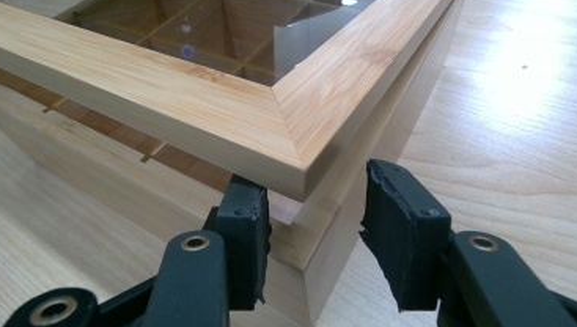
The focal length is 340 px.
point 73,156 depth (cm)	16.1
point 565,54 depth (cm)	27.3
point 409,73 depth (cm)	14.7
